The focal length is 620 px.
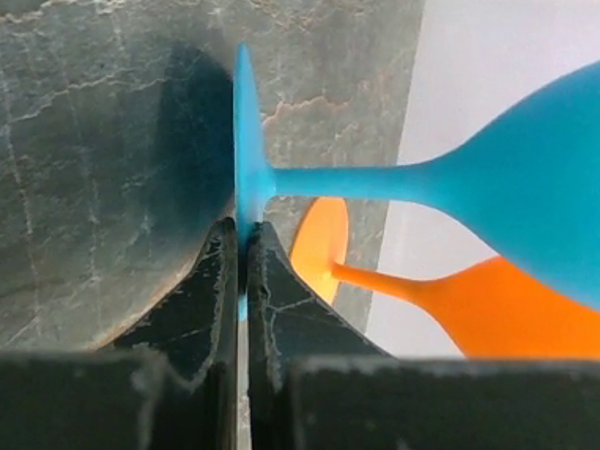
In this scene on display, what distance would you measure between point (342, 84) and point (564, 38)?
0.21m

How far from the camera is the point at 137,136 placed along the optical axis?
149 millimetres

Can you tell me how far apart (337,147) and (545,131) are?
0.14 m

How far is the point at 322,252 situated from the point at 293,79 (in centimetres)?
9.1

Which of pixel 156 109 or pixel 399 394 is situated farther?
pixel 156 109

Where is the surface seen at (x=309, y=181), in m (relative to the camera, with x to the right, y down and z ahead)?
(0.003, -0.013, 0.176)

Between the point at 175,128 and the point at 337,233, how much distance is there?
15.6 cm

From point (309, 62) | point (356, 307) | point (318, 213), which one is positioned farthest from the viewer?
point (356, 307)

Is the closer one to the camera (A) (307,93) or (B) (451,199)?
(B) (451,199)

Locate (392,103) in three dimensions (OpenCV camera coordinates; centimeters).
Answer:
(5.5, -7.3, 36.6)

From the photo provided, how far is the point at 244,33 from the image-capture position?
187 mm

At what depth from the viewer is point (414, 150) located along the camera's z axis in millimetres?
448

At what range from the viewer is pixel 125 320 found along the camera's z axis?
16.2cm

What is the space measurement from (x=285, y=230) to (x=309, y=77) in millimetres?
62

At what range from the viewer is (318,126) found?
261 mm

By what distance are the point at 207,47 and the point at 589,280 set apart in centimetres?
11.5

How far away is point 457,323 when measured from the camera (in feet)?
0.86

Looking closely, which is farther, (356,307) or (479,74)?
(479,74)

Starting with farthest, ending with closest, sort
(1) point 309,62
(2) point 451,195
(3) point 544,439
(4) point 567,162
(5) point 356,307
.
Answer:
1. (5) point 356,307
2. (1) point 309,62
3. (2) point 451,195
4. (4) point 567,162
5. (3) point 544,439

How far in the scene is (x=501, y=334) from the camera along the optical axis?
24.6 centimetres

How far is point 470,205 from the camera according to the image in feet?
0.55

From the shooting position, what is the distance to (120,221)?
150 mm

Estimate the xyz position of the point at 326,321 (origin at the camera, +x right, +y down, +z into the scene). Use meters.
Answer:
(0.004, 0.014, 0.090)
